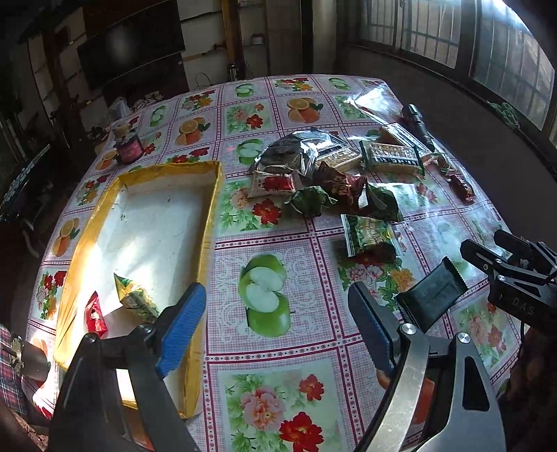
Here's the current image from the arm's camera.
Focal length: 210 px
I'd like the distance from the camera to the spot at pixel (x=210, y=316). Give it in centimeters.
Approx. 18.5 centimeters
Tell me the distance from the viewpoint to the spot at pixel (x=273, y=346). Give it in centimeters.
Approx. 16.6 centimeters
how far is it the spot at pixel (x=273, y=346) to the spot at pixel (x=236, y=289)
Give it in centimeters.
Approx. 6.6 centimeters
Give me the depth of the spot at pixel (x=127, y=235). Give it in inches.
Approx. 9.8 inches
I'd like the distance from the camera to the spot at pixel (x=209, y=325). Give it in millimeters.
Approx. 179 millimeters
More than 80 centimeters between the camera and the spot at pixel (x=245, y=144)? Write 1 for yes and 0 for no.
0
